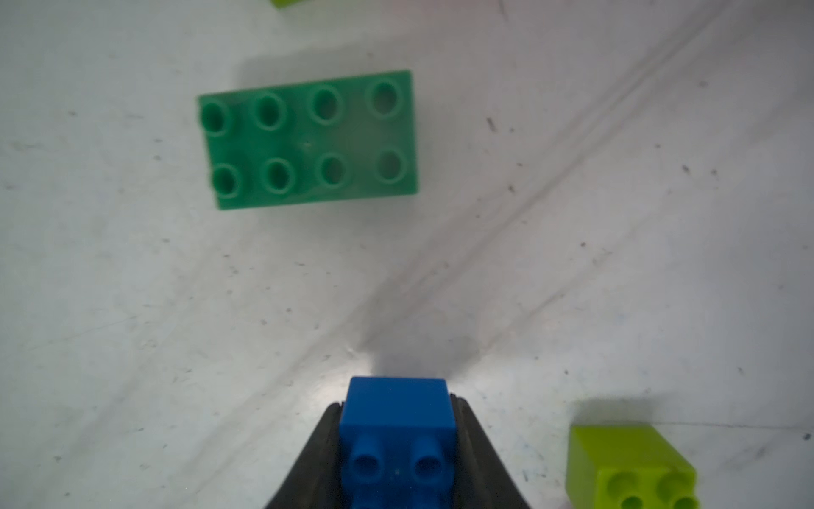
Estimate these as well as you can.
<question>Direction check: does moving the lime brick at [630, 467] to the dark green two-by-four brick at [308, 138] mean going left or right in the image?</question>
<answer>left</answer>
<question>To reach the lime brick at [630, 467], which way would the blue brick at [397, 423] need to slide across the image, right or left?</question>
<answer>right</answer>
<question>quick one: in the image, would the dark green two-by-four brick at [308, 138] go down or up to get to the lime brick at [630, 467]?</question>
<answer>down</answer>
